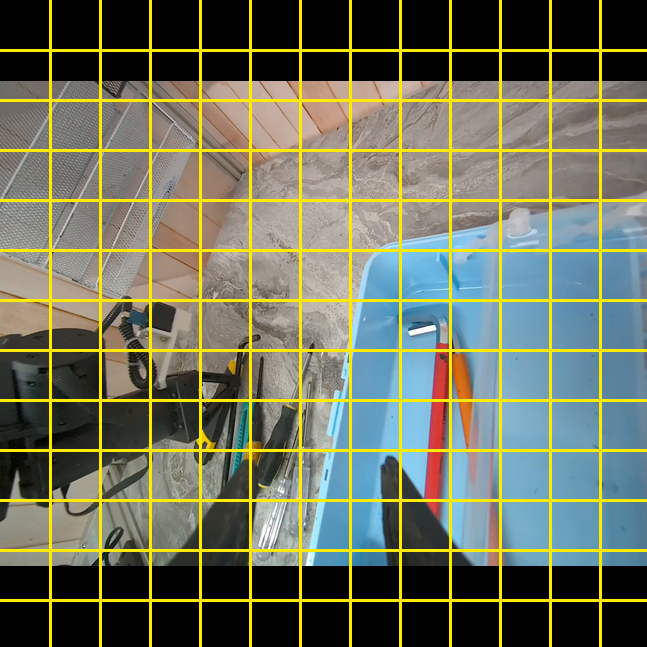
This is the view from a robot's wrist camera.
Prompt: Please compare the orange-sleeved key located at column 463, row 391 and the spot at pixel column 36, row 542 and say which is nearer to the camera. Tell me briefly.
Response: The orange-sleeved key located at column 463, row 391, by the look of it.

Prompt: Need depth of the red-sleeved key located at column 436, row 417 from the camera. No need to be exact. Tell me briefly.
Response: Roughly 22 centimeters from the viewpoint.

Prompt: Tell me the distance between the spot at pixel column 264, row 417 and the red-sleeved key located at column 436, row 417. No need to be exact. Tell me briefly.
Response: It comes to 22 centimeters.

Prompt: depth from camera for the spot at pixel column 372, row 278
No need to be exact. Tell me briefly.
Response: The depth is 23 centimeters.

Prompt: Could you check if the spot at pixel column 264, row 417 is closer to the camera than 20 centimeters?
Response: no

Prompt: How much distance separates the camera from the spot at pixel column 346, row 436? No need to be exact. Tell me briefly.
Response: Roughly 21 centimeters from the viewpoint.

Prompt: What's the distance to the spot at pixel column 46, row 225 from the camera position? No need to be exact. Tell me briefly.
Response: 44 centimeters or so.

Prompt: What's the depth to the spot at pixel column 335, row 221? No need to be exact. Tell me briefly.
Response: Roughly 39 centimeters.

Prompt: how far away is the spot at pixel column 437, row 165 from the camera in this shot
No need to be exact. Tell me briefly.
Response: The spot at pixel column 437, row 165 sits about 31 centimeters away.

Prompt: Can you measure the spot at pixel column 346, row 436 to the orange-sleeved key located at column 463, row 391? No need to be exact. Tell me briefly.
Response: I'd say 10 centimeters.

